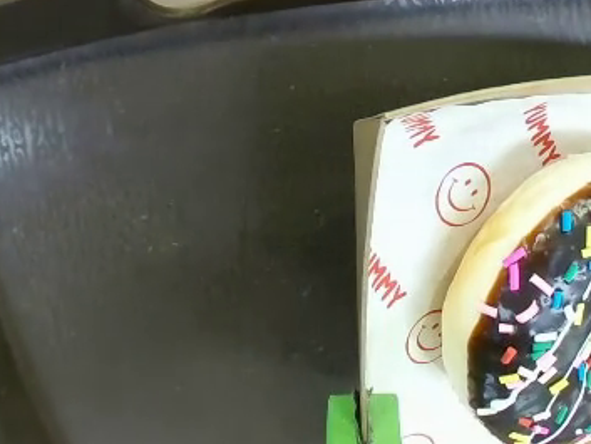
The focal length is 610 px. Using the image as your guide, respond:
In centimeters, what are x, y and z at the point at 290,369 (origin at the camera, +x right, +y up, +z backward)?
(-0.2, -5.3, -21.5)

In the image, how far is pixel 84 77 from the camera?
17.6cm

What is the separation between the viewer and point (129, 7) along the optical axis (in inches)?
6.30

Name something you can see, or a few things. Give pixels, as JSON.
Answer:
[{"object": "paper-lined box", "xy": [407, 186]}, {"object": "purple-glazed sprinkled donut", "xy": [583, 305]}]

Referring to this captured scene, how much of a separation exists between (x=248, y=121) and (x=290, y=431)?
119mm

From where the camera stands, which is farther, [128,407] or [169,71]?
[128,407]

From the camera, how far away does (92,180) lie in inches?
7.41

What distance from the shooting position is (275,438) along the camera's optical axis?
0.227 meters

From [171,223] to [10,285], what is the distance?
0.216ft

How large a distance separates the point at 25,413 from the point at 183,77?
146 millimetres

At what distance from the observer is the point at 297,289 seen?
0.204 m

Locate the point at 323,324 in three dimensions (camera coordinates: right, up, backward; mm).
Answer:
(10, -35, -209)

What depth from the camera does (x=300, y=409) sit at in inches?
8.72

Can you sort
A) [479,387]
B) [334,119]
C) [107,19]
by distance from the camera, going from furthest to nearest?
[334,119] → [107,19] → [479,387]

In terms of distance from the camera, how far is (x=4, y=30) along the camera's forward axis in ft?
0.515

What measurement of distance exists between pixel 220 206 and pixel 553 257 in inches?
4.11

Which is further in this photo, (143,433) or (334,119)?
(143,433)

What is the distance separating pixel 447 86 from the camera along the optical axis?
0.181m
